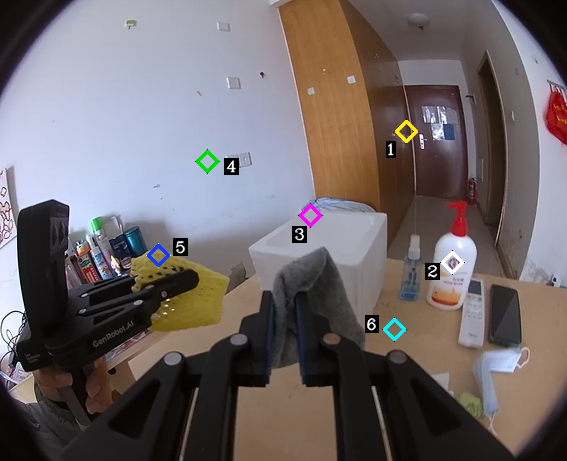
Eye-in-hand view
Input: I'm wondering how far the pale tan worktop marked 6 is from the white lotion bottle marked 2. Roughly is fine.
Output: Around 147 mm.
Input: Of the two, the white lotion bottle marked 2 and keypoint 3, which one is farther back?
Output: My answer is keypoint 3.
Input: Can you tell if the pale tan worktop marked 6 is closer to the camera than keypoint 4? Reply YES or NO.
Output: YES.
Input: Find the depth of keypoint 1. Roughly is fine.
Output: Its depth is about 2566 mm.
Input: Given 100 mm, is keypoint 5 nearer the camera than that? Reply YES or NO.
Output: NO.
